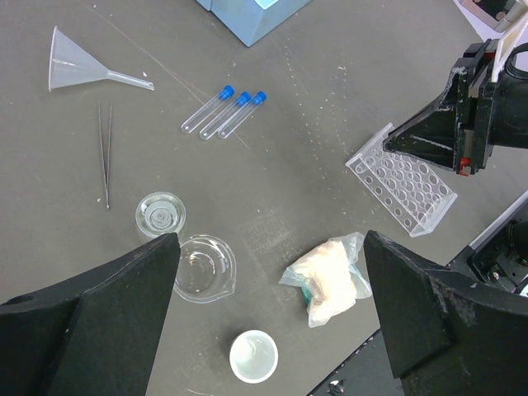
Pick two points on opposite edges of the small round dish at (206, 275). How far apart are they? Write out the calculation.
True size ~ 6.9 cm
Opposite edges: (201, 302), (212, 237)
Size in the image = sqrt((212 - 201)**2 + (302 - 237)**2) = 66 px
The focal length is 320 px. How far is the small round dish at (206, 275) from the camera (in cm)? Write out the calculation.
Depth = focal length * true size / size in the image = 320 * 6.9 / 66 = 33.5 cm
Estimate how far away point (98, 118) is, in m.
0.351
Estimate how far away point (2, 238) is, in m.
0.295
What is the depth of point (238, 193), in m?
0.374
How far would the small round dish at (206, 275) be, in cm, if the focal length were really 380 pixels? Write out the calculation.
Depth = focal length * true size / size in the image = 380 * 6.9 / 66 = 39.7 cm
